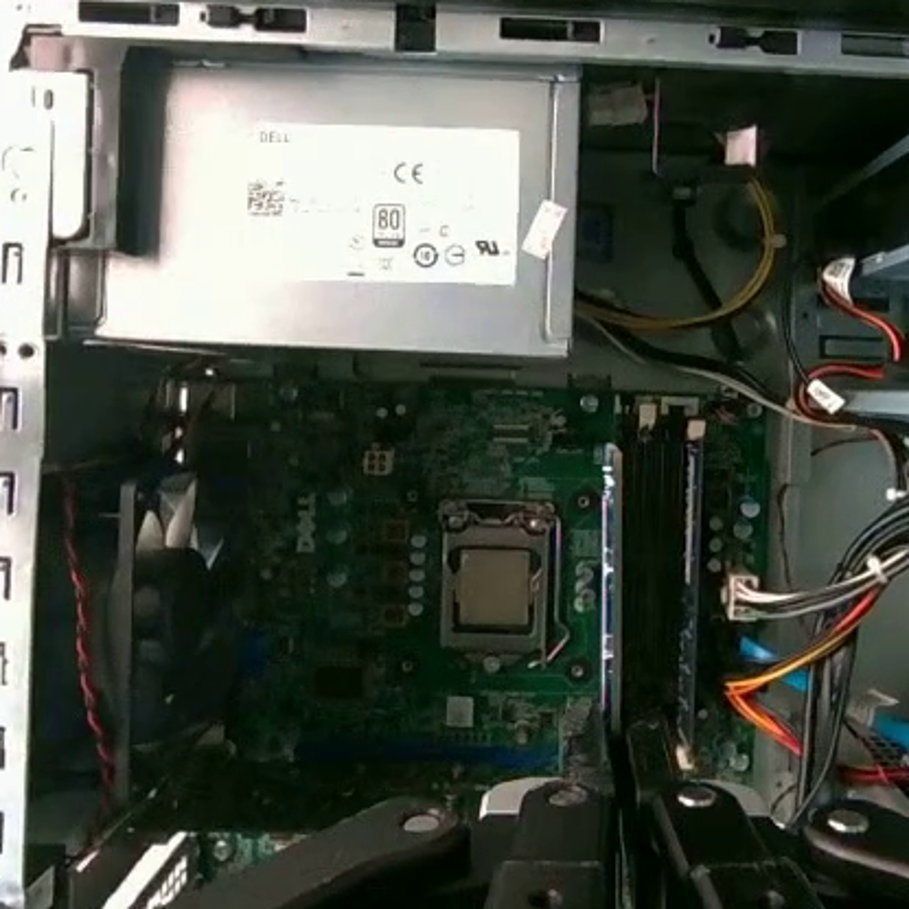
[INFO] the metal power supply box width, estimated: 7.8 cm
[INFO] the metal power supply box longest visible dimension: 12.2 cm
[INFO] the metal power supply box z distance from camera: 23.9 cm
